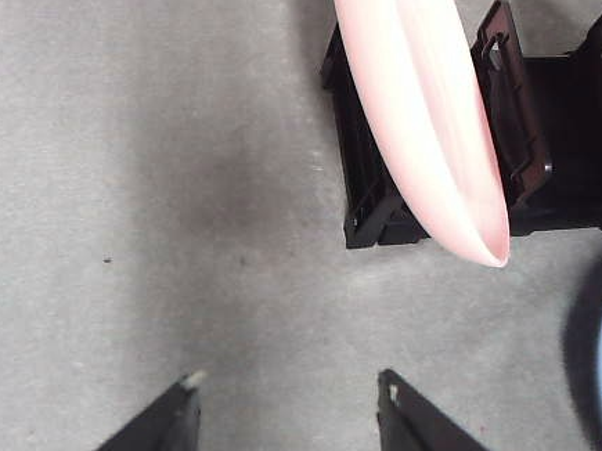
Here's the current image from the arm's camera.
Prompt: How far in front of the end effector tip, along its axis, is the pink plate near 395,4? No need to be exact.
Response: 5 inches

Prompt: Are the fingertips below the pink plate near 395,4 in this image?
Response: yes

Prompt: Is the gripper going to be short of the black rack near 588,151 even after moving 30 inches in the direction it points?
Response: no

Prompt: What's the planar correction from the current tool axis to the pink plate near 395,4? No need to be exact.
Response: right: 1 inch and up: 3 inches

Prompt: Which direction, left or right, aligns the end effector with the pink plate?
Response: right

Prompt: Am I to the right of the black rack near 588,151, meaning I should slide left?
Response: no

